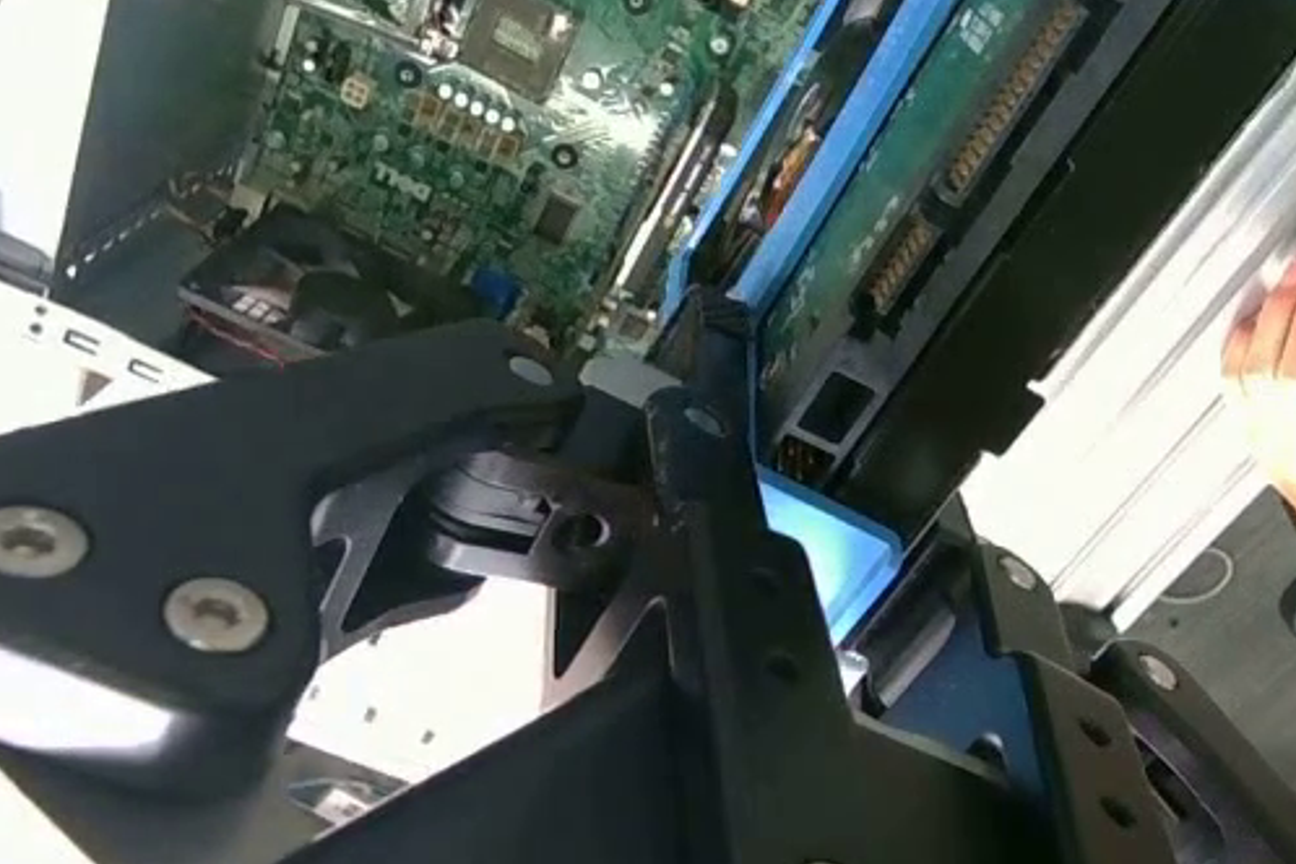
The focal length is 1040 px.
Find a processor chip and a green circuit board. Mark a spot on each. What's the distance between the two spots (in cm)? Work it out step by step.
Processor chip: at (519, 35), depth ~ 43.4 cm
Green circuit board: at (513, 157), depth ~ 46.3 cm
Offset across the image ~ 4.4 cm
Depth offset = 46.3 - 43.4 = 2.9 cm
Distance = sqrt(offset across the image**2 + depth offset**2) = sqrt(4.4**2 + 2.9**2) = 5.3 cm
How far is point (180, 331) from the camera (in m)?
0.360
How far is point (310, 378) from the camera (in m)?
0.090
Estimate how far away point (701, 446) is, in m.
0.112
